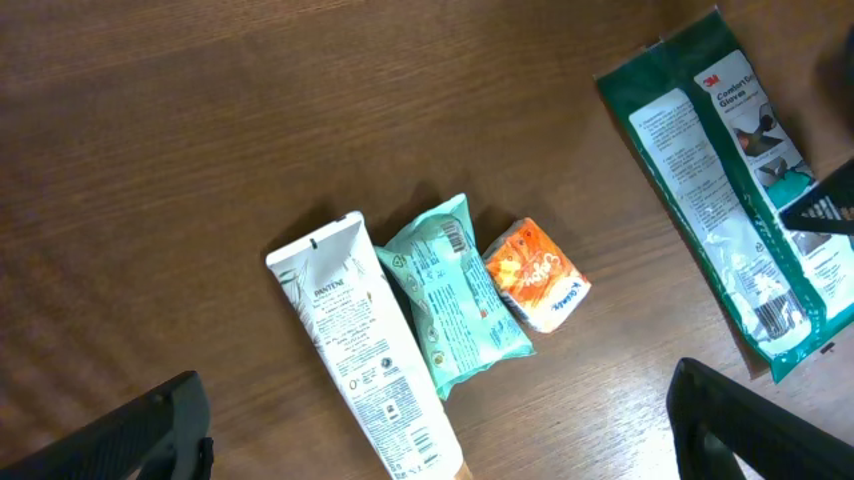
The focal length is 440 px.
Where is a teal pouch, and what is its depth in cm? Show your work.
Pixel: (470, 332)
Edges: (414, 314), (490, 279)
Apparent span = √((490 - 414)² + (314 - 279)²) = 84 px
Real span ≈ 5.5 cm
Distance = focal length × real span / apparent span = 440 × 5.5 / 84 = 28.8 cm
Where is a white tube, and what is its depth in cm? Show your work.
Pixel: (324, 267)
Edges: (333, 376), (414, 342)
Apparent span = √((414 - 333)² + (376 - 342)²) = 88 px
Real span ≈ 5.7 cm
Distance = focal length × real span / apparent span = 440 × 5.7 / 88 = 28.5 cm
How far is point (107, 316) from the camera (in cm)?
29.2
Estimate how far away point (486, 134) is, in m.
0.342
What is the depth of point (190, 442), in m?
0.084
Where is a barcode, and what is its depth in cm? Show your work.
Pixel: (781, 314)
Edges: (772, 300), (791, 330)
Apparent span = √((791 - 772)² + (330 - 300)²) = 36 px
Real span ≈ 3.2 cm
Distance = focal length × real span / apparent span = 440 × 3.2 / 36 = 39.1 cm
